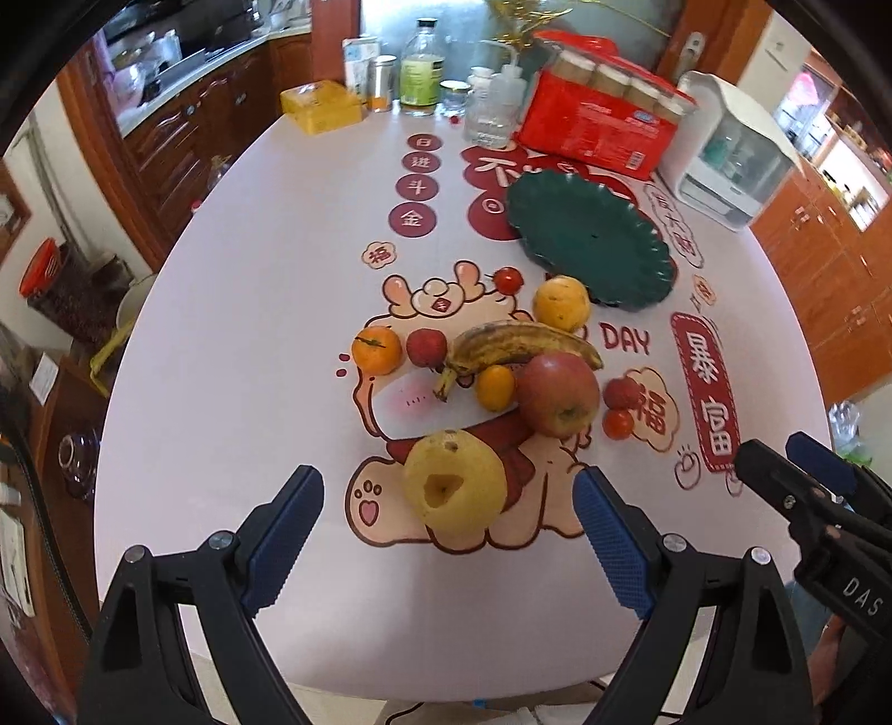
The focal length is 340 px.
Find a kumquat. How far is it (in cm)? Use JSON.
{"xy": [494, 387], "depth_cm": 26.5}
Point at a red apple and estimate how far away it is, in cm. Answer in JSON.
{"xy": [557, 393], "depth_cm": 23.9}
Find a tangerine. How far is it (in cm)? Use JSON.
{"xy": [376, 348], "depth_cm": 25.7}
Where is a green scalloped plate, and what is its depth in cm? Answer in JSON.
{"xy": [586, 239], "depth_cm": 38.2}
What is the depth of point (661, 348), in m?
0.34
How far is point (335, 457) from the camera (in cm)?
25.2
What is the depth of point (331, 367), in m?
0.28
